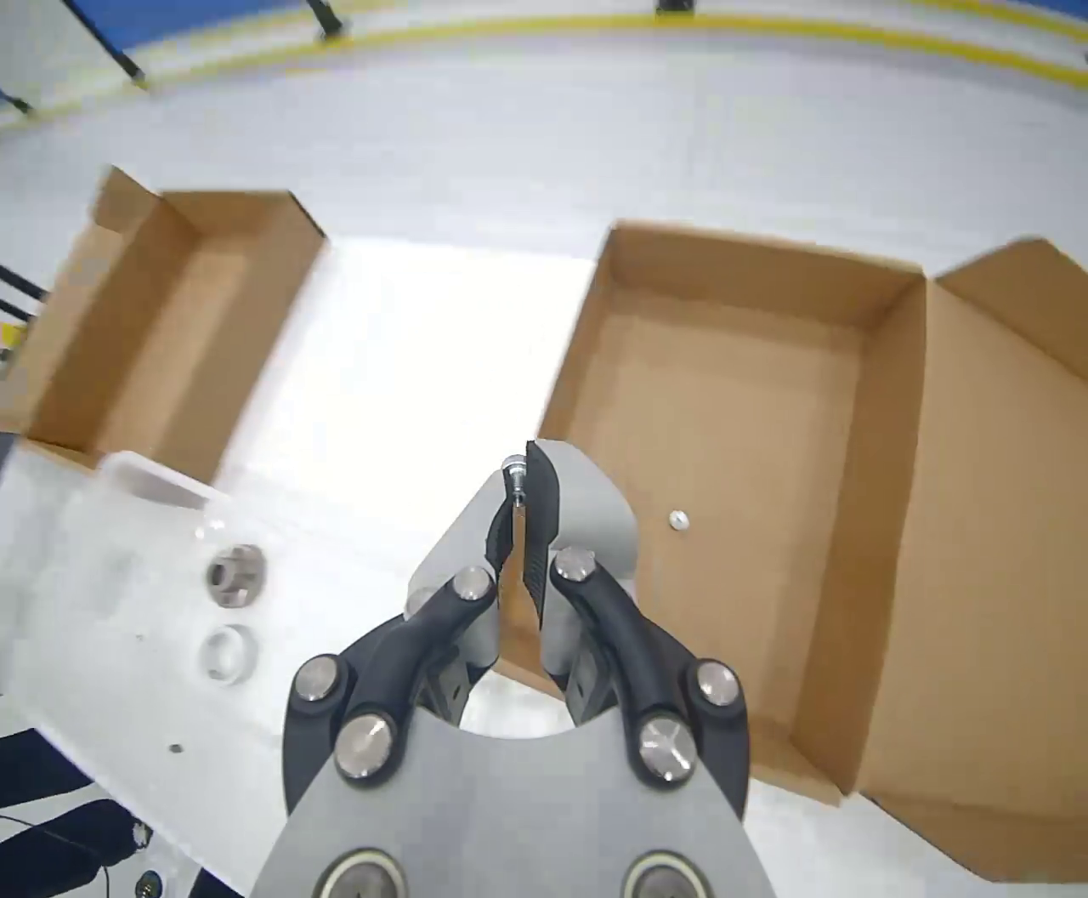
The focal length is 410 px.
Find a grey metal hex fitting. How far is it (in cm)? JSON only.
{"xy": [235, 576], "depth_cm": 34.1}
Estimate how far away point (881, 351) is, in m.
0.28
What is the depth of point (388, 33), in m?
1.53
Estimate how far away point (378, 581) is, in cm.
33.3
